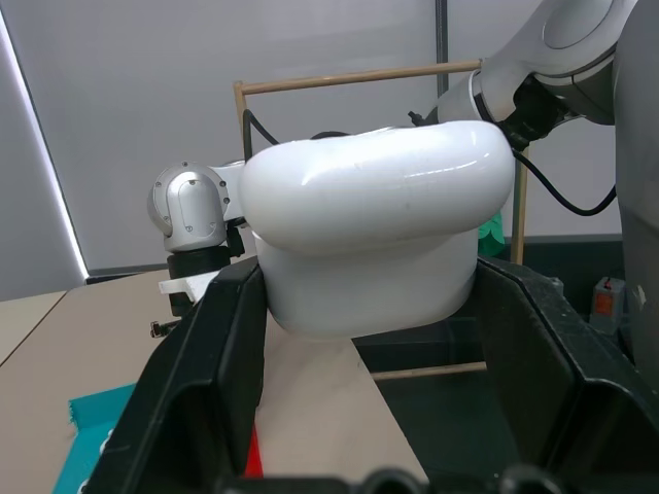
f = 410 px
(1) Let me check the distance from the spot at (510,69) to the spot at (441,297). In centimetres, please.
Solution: around 27.2 cm
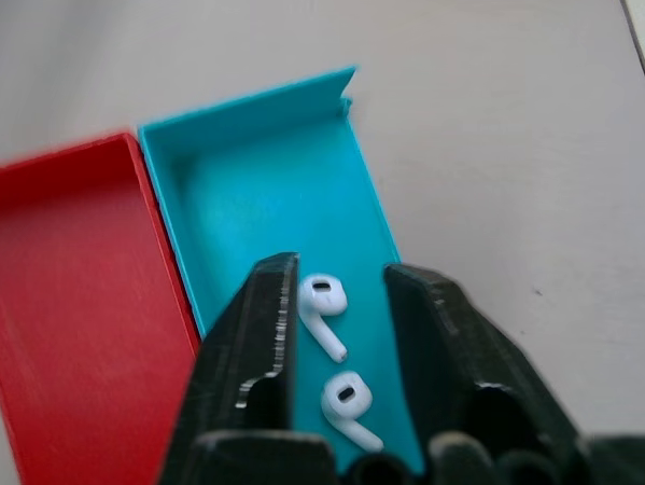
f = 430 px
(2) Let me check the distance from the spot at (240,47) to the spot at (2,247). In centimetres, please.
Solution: around 12.1 cm
